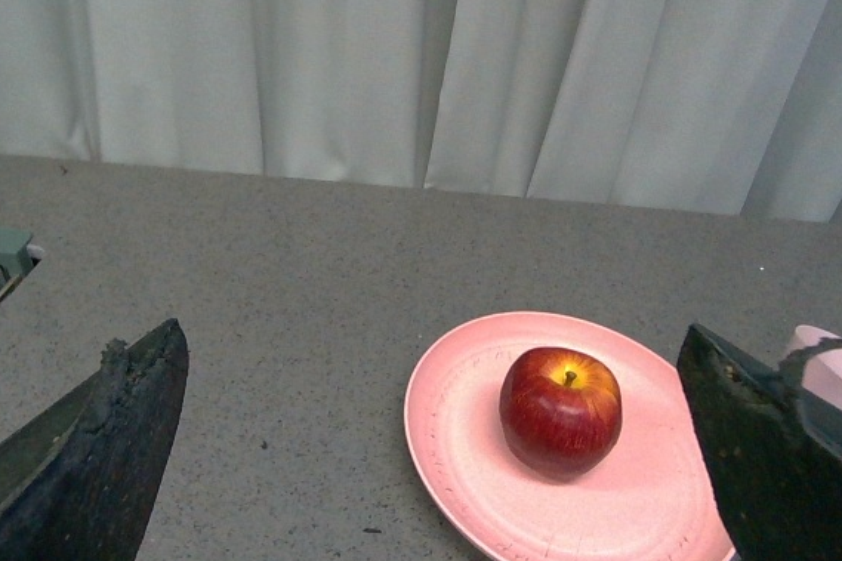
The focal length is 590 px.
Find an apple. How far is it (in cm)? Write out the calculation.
Pixel: (560, 395)
Edges: (560, 348), (560, 478)
Span in the image = 478 − 348 = 130 px
Physical span ≈ 8.1 cm
Depth = focal length × physical span / span in the image = 590 × 8.1 / 130 = 36.8 cm
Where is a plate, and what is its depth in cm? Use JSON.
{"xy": [638, 517], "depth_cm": 37.2}
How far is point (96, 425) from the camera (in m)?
0.072
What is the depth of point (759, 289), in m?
0.598
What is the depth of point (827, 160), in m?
0.688
